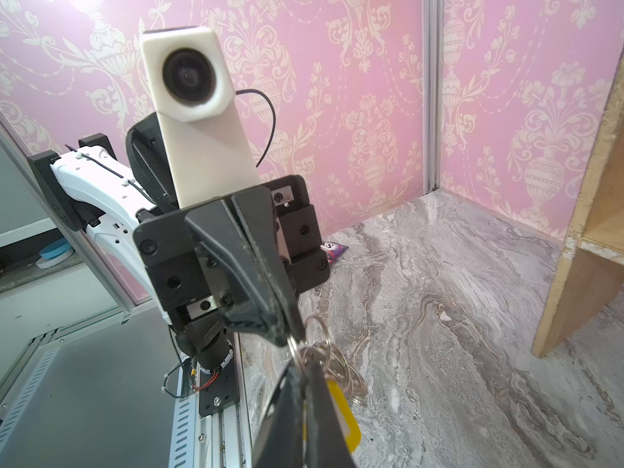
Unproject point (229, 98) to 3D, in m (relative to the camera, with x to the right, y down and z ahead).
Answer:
(-0.041, -0.063, 0.129)

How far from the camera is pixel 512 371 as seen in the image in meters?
0.411

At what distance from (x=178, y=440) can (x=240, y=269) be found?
0.492m

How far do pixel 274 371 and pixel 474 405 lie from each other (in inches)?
12.56

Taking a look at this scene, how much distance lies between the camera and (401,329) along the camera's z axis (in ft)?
1.655

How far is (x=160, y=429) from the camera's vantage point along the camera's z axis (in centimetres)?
45.5

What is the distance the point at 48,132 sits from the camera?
547 millimetres

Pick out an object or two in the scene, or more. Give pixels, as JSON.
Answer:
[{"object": "keys", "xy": [347, 421]}, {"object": "rings", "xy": [332, 361]}]

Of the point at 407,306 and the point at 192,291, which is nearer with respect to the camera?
the point at 192,291

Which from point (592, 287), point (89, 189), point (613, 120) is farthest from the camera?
point (592, 287)

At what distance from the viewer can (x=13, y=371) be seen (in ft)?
2.109

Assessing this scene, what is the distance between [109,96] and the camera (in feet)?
1.820

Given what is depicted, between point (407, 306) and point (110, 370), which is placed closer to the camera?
point (407, 306)

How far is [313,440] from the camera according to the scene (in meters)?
0.063

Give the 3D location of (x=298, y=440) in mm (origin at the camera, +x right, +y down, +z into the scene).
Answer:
(-3, 46, 63)

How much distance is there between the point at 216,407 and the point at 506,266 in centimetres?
62.4

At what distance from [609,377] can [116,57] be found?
99.4 cm

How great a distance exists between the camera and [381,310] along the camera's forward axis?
21.65 inches
